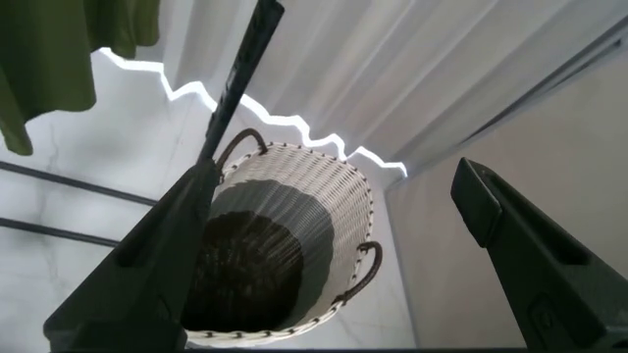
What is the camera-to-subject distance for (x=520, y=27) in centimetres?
104.6

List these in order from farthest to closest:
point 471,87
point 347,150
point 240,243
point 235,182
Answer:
point 347,150
point 471,87
point 240,243
point 235,182

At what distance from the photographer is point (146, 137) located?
3.436 feet

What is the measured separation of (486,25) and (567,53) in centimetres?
33.8

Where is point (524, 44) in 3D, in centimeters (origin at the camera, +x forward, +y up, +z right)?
(109.4, 45.6, 72.9)

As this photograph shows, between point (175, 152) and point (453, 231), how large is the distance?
1022 millimetres

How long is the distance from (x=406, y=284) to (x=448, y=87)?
2.594 ft

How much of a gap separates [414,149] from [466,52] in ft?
1.708

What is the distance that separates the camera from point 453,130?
1.432 metres

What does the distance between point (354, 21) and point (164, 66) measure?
2.388ft

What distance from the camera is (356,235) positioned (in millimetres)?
710

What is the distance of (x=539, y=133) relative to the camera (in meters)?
1.027

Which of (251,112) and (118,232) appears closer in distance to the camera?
(118,232)

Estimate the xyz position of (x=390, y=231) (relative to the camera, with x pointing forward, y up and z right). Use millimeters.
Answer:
(1406, -246, 337)

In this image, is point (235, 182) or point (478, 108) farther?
point (478, 108)

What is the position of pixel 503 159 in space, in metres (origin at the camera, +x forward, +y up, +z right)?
(1.094, 0.058, 0.656)

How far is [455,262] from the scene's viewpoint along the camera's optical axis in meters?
1.111

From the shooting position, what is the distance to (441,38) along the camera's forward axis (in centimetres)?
107.8

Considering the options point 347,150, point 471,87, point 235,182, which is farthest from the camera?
point 347,150

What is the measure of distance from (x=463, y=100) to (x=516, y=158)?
1.149ft

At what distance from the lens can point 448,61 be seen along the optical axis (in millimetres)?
1148

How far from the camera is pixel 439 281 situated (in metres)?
1.141

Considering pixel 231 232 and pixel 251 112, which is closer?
pixel 231 232
